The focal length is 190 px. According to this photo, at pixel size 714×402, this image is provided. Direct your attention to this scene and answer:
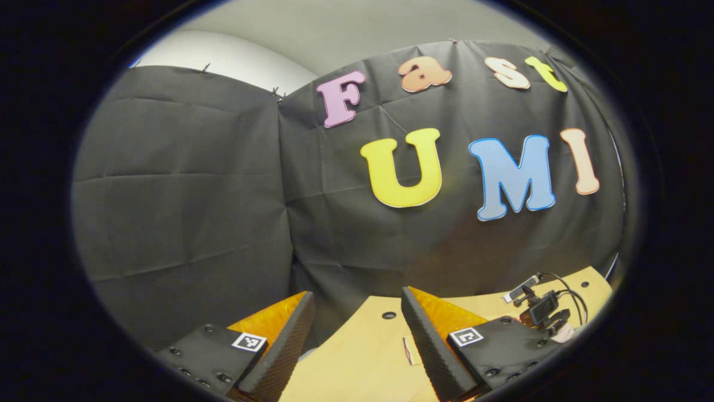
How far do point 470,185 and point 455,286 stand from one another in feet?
1.555

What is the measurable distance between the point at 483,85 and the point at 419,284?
1.071 meters

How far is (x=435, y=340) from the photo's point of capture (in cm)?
6.5

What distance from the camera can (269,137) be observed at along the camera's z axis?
108.5 centimetres

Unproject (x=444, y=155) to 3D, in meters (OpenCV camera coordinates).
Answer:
(0.349, -0.209, 0.686)

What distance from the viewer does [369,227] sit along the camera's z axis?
83.1 centimetres

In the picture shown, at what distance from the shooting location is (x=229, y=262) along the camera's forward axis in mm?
700

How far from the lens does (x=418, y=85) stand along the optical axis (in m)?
0.745

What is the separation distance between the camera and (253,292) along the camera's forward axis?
2.436ft

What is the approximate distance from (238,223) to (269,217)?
7.61 inches

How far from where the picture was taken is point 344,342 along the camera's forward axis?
45.9cm

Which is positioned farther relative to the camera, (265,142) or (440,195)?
(265,142)

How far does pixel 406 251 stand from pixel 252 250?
72.9cm

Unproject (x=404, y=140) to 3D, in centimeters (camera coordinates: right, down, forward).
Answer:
(20.7, -29.9, 77.8)

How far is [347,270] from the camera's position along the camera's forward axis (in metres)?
0.876
